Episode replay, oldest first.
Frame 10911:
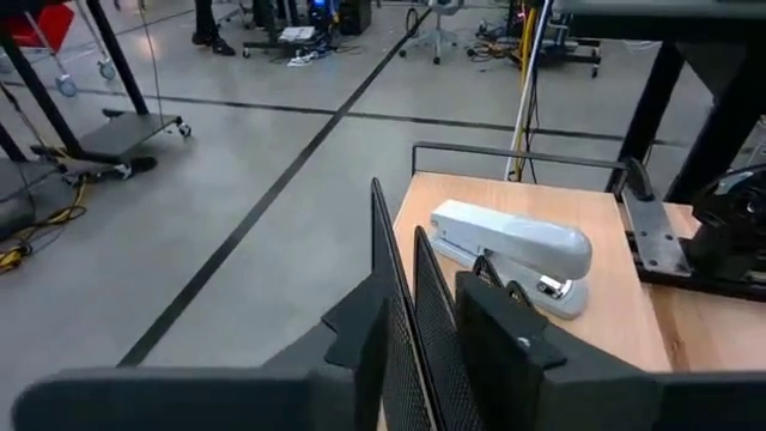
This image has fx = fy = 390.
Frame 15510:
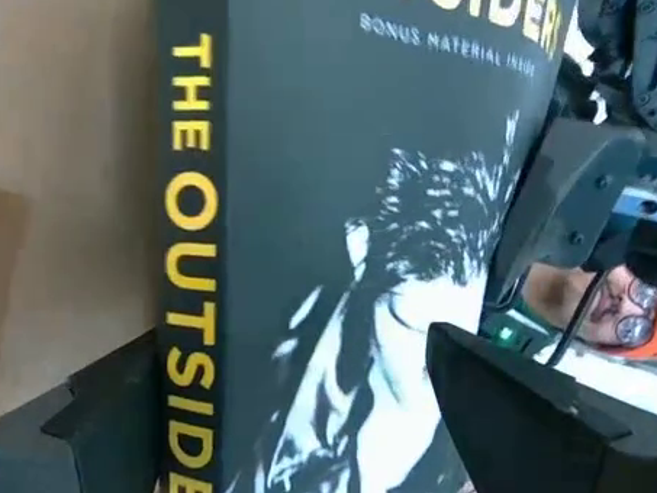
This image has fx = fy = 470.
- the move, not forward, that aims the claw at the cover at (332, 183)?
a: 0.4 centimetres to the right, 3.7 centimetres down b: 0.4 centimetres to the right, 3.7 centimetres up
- b
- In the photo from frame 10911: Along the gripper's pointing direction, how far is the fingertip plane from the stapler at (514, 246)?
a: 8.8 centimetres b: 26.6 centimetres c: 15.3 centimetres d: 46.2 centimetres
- c
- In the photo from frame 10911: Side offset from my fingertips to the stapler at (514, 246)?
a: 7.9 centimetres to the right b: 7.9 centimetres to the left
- a
